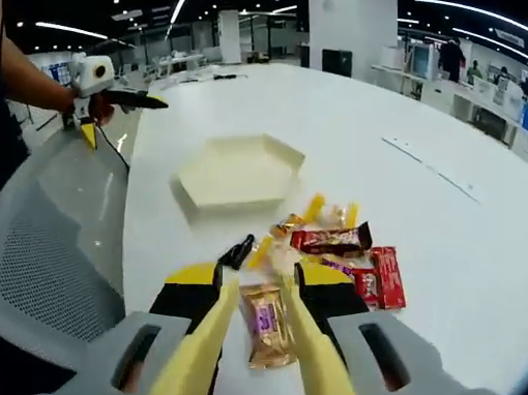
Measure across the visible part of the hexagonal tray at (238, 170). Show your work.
Actual size ≈ 20.8 cm
Edge pixels: (178, 175), (299, 168)
Apparent size = √((299 - 178)² + (175 - 168)²) = 121 px
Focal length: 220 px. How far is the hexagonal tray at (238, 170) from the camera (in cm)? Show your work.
Depth = focal length × actual size / apparent size = 220 × 20.8 / 121 = 37.8 cm
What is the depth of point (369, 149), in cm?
44.4
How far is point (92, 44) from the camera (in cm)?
432.3
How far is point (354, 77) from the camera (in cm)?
259.5
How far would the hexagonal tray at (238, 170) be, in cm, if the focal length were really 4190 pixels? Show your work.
Depth = focal length × actual size / apparent size = 4190 × 20.8 / 121 = 720.3 cm
